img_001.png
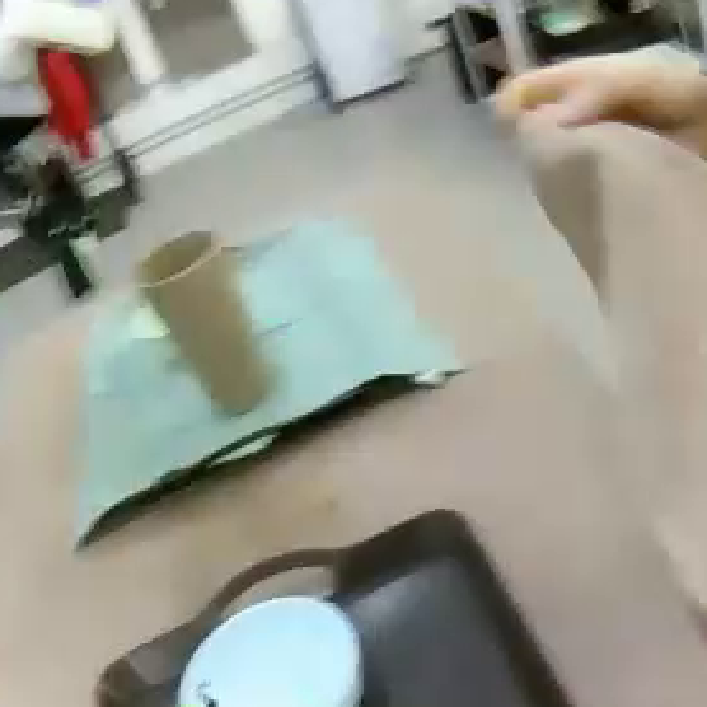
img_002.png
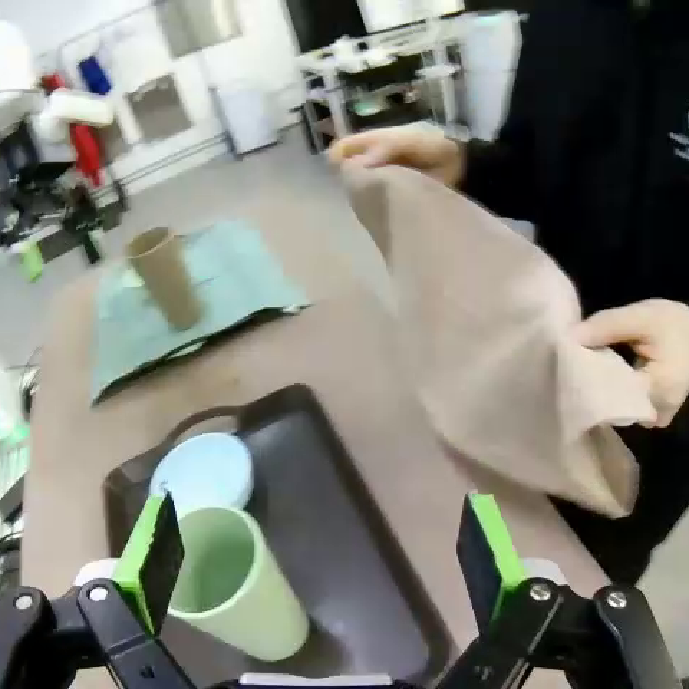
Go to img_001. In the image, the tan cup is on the left.
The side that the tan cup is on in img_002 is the left.
